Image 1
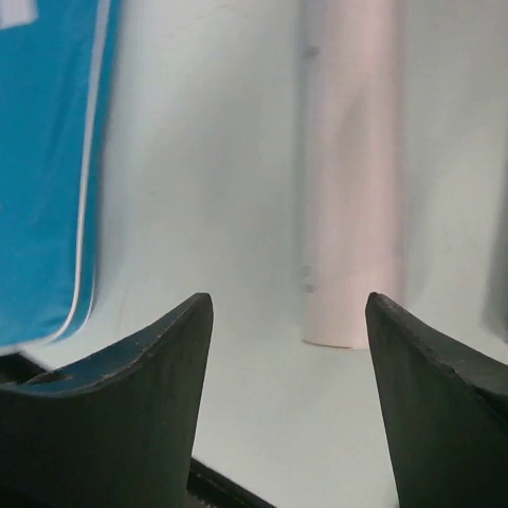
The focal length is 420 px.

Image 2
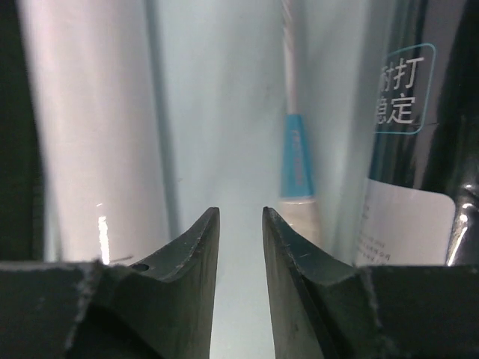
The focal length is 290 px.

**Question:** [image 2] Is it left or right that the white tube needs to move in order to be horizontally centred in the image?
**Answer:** right

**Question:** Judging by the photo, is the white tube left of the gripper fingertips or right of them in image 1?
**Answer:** right

